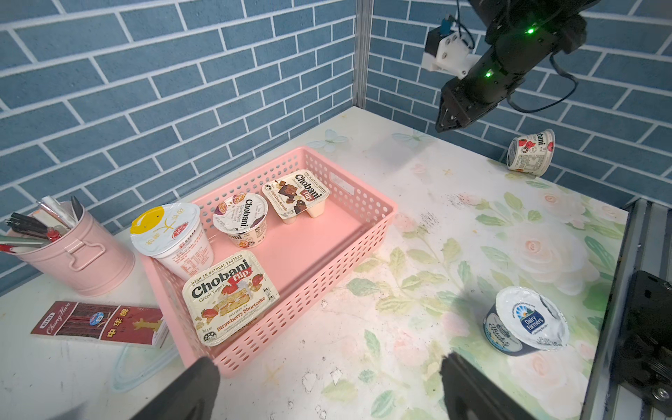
### Looking at this photo, would you say the point at (326, 293) is nearer to the camera than the point at (117, 200)?
(A) No
(B) Yes
B

### Given the point at (65, 42) and the point at (278, 144), return the one closer to the camera.
(A) the point at (278, 144)
(B) the point at (65, 42)
B

### Say the depth of the point at (290, 30).
(A) 183.3 centimetres
(B) 54.5 centimetres
(C) 100.0 centimetres
B

### camera to the point at (532, 83) longer than camera to the point at (523, 58)?
(A) Yes
(B) No
A

### what is distance between the point at (117, 200) and the point at (326, 293)
(A) 74.7 centimetres
(B) 121.8 centimetres
(C) 45.9 centimetres
C

